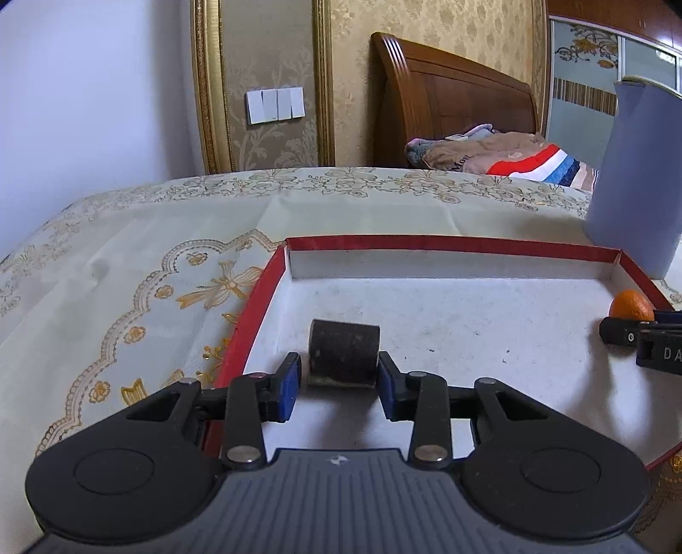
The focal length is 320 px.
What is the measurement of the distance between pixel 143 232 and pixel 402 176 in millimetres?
374

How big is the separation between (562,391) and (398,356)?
108 mm

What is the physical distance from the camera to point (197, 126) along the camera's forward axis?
656 millimetres

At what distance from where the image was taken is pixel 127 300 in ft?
0.755

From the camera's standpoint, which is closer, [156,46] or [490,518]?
[490,518]

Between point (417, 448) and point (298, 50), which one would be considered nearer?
point (417, 448)

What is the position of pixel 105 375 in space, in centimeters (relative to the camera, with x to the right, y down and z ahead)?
(-15.5, 6.2, 16.6)

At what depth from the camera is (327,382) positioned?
5.65 inches

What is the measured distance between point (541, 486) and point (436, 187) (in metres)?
0.438

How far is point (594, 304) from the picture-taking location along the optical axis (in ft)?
0.681

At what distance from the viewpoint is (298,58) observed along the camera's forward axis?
727 millimetres

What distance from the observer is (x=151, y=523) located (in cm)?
3.5

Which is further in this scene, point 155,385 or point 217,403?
point 155,385

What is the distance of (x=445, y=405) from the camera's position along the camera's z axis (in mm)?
81

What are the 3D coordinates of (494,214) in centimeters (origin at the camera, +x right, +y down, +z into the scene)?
(19.5, -8.6, 35.7)

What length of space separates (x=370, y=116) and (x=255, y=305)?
3.521 feet

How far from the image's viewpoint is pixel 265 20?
0.607 metres

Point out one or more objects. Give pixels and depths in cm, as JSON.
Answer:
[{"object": "red-rimmed tray", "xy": [426, 243], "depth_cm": 23.0}, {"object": "dark cylinder", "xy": [343, 357], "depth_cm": 14.1}]
